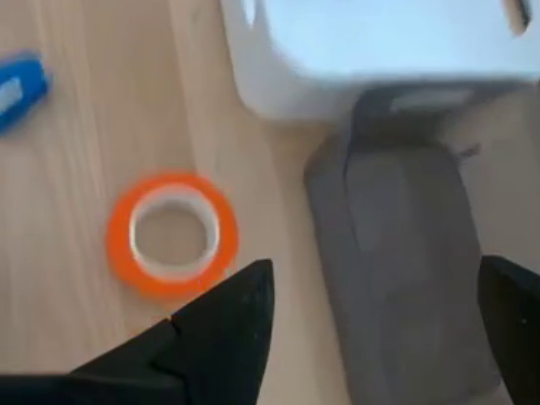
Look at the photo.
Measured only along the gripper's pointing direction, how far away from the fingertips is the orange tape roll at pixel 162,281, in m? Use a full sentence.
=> The gripper's remaining advance to be level with the orange tape roll at pixel 162,281 is 0.099 m.
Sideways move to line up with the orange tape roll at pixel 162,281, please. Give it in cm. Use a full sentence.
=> Seen from the wrist camera, the orange tape roll at pixel 162,281 is offset from the fingertips by 8.9 cm to the left.
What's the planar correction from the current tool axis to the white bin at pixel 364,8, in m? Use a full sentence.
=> To line the gripper up with the white bin at pixel 364,8 in its own frame, it should move 0.015 m to the right and 0.062 m up.
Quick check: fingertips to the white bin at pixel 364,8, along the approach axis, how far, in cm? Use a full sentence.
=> Along where the gripper points, the separation between its tips and the white bin at pixel 364,8 is 26.9 cm.
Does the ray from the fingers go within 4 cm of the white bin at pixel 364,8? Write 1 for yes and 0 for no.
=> 0
